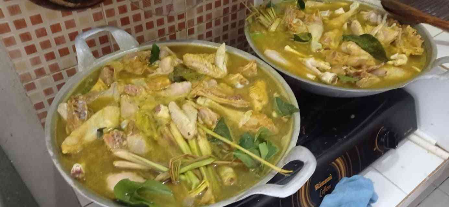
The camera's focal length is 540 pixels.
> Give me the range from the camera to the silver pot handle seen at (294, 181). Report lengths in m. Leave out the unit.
0.766
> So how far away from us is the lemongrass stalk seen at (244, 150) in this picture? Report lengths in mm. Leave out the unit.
838
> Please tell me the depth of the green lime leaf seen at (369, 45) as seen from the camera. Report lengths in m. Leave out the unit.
1.090
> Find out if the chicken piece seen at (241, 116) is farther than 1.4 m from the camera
no
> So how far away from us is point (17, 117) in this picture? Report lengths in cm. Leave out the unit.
102.0
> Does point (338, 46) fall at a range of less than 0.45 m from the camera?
no
